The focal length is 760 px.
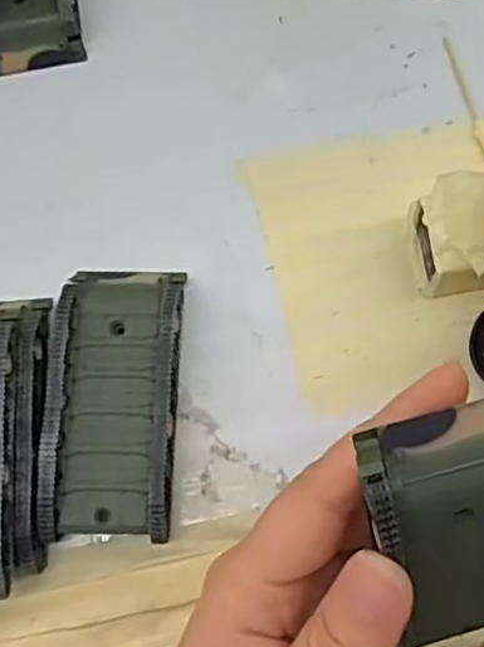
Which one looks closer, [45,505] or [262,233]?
[45,505]

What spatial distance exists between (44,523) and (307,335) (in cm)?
11.3

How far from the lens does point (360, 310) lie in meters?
0.29

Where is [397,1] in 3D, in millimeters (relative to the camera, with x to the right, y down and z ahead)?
(68, -140, 322)

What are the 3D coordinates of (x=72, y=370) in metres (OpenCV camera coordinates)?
(-0.061, 0.017, 0.284)

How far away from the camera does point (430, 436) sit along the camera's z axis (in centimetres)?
17.3

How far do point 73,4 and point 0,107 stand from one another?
5.3cm

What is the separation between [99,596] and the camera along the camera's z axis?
27.2cm

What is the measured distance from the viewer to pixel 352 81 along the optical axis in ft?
1.03

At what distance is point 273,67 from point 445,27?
0.08 m

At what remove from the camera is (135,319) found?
11.35 inches

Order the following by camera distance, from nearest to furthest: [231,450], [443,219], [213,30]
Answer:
1. [443,219]
2. [231,450]
3. [213,30]

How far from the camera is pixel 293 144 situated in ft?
1.02

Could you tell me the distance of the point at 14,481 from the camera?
0.880ft

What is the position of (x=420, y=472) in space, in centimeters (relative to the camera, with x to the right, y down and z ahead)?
(4.1, 3.4, 17.4)

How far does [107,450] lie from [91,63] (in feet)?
0.54

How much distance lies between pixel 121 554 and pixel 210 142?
0.16 meters

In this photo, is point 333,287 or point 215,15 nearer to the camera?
point 333,287

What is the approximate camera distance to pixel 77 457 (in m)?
0.28

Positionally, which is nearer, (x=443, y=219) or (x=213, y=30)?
(x=443, y=219)

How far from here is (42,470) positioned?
0.891 ft

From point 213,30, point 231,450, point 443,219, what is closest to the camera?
point 443,219

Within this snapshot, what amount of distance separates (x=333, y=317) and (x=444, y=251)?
2.12 inches
